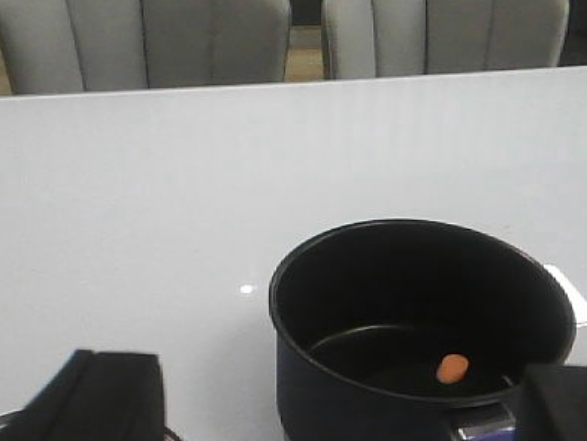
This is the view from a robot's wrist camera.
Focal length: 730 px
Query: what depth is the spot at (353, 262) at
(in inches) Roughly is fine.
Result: 19 inches.
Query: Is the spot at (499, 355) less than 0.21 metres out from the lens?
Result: No.
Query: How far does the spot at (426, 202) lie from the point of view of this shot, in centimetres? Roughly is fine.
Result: 68 centimetres.
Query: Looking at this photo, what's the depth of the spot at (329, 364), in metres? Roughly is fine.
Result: 0.48 metres.
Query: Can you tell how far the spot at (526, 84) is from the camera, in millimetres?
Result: 952 millimetres.
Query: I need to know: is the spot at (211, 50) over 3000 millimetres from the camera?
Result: No.
